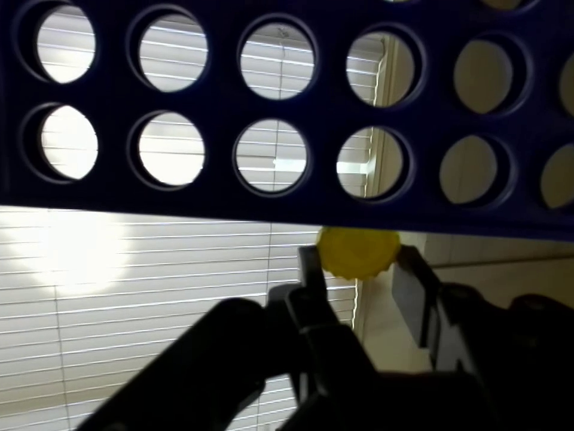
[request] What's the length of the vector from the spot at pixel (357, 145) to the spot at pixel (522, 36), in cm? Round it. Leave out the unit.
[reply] 62
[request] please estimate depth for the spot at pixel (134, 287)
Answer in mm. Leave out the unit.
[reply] 653
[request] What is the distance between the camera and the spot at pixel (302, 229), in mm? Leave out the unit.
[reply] 747
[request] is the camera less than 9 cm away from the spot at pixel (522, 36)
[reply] no
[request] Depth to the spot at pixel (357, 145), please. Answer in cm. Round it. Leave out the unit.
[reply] 76
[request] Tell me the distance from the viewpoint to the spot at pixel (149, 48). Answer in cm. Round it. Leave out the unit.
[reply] 59
